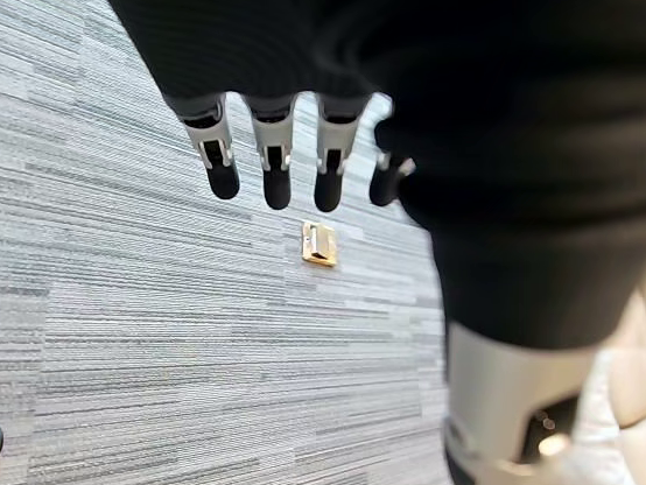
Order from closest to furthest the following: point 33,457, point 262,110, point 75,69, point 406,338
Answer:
point 262,110
point 33,457
point 75,69
point 406,338

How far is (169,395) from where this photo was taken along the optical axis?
59.8 centimetres

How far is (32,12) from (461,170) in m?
0.823

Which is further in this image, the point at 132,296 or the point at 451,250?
the point at 132,296

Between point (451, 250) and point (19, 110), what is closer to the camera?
point (451, 250)

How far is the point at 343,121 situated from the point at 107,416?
595 millimetres

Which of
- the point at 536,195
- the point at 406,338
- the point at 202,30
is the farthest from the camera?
the point at 406,338

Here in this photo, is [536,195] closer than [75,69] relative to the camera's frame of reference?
Yes

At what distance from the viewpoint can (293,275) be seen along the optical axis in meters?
0.805

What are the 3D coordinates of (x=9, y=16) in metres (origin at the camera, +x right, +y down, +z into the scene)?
(-0.486, -0.350, 0.596)

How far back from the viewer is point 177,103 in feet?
0.372

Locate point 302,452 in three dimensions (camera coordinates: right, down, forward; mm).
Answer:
(-41, 425, 717)

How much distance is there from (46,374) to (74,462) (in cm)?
12.7

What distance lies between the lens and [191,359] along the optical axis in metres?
0.634

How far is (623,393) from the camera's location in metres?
0.973

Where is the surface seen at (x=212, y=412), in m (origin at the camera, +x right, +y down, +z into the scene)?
(-0.193, 0.299, 0.633)

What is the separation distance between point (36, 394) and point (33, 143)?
1.198 feet

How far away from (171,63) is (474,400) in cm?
9.8

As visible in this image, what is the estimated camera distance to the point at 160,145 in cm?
69.1

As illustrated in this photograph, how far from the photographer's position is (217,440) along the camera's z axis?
62.8 centimetres

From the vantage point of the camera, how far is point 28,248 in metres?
0.533

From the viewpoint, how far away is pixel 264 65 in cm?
8.5

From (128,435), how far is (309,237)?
0.505m
